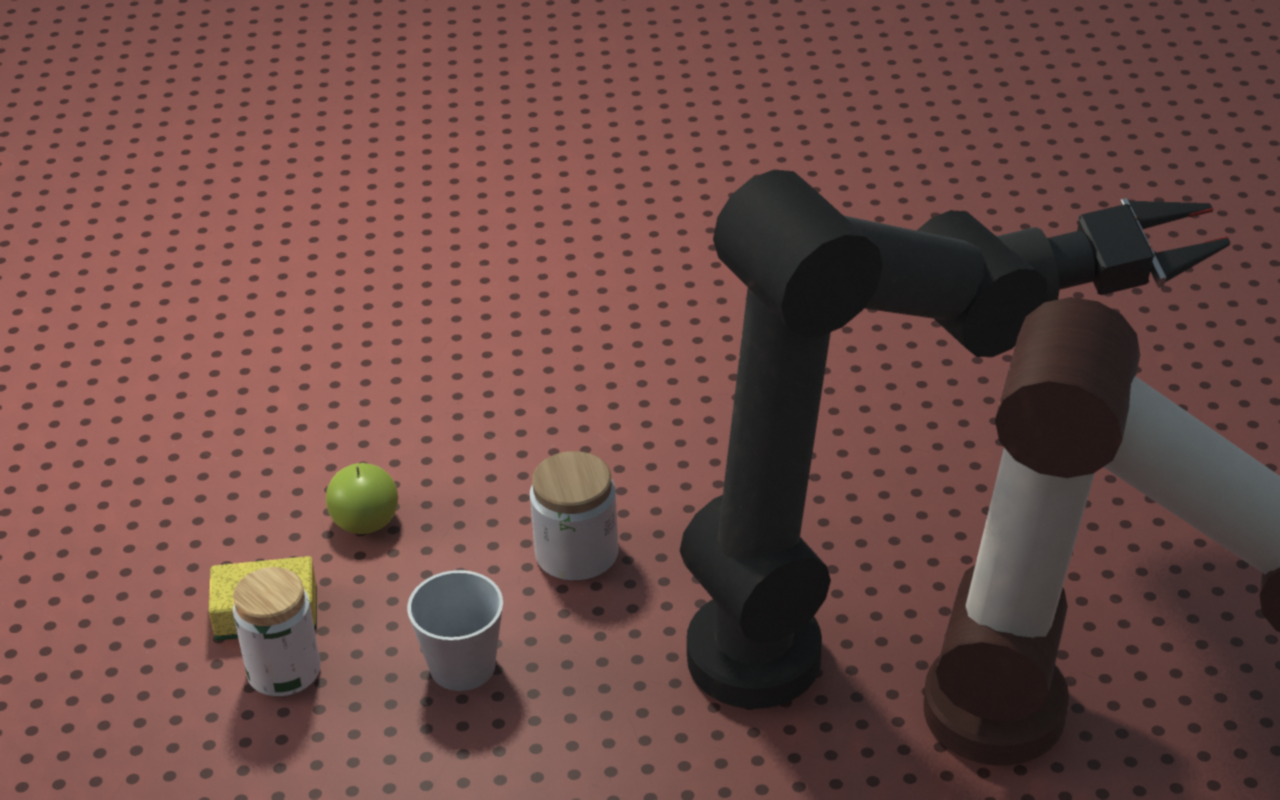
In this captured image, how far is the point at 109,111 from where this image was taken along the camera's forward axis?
2797 mm

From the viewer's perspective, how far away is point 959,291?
6.359 ft

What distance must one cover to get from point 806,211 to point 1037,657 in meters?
0.443

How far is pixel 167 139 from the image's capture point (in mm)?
2747

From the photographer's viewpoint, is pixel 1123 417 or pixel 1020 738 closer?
pixel 1123 417

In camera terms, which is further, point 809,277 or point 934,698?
point 934,698

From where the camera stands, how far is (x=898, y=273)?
1848 mm

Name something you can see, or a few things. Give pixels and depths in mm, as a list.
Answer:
- jar (574, 516): 2098 mm

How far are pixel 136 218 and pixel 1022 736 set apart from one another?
1.252 metres

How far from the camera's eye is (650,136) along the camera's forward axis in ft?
8.926

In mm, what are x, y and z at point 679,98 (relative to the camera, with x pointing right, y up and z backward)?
(49, 375, -2781)

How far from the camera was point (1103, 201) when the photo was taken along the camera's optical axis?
259.4cm

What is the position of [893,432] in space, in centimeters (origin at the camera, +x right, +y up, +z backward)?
(26.1, -3.4, -230.4)

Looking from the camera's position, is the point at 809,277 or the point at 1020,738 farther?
the point at 1020,738

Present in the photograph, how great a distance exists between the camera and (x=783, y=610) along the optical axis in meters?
1.963

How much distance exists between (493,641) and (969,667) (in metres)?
0.431

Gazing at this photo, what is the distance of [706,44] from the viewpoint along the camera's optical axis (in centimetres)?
287.3

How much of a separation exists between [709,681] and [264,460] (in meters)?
0.562
